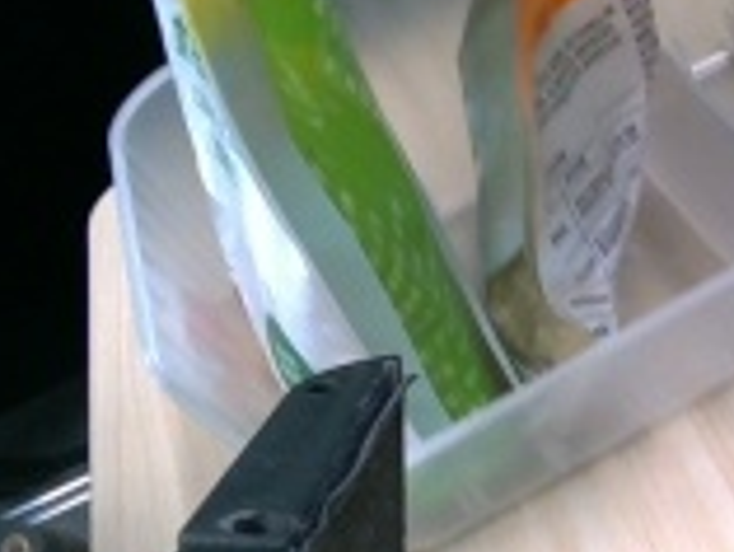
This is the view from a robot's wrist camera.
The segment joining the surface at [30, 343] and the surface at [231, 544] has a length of 115.7 centimeters.
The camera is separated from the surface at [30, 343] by 117.4 centimeters.
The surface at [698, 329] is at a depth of 23.6 centimeters.
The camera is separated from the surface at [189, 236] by 30.4 centimeters.
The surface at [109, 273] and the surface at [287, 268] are 24.3 centimeters apart.
